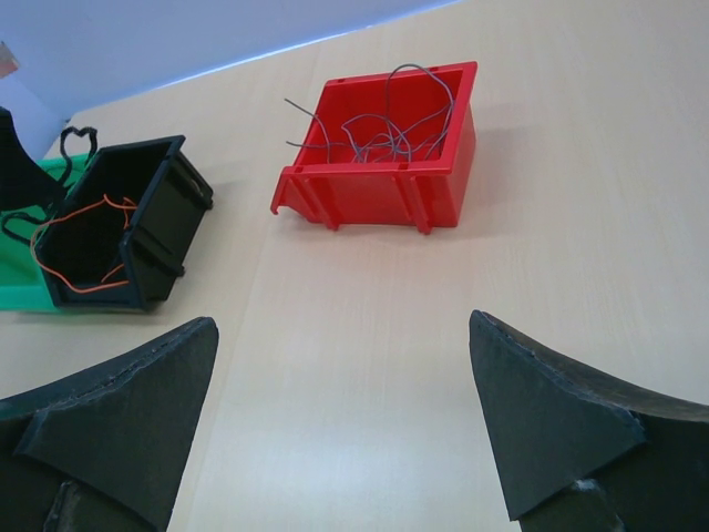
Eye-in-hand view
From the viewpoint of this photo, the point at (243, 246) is 44.2 cm away.
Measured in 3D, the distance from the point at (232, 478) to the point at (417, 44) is 50.7 cm.
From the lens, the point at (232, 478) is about 31.1 cm away.
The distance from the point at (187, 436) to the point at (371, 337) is 22.1 cm.
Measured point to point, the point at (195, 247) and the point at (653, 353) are 41.4 cm apart.
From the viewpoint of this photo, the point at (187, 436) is 12.3 cm away.
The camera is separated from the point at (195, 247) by 46.6 cm.
